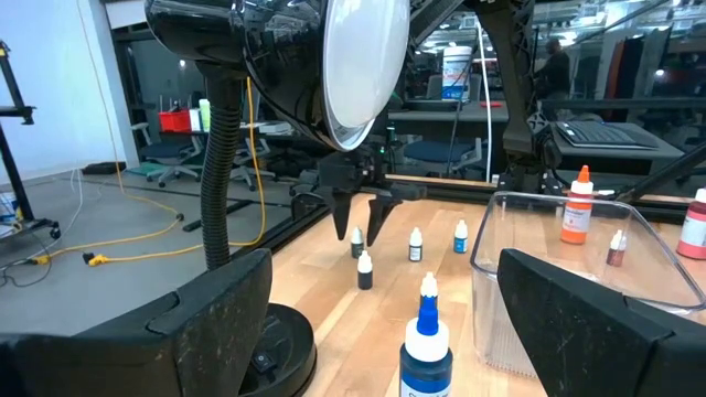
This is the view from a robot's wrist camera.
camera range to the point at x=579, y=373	0.07m
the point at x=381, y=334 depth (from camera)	0.36m
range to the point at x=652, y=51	2.51m
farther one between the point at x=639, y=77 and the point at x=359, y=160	the point at x=639, y=77
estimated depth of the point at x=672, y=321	0.06m
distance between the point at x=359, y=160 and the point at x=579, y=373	0.38m
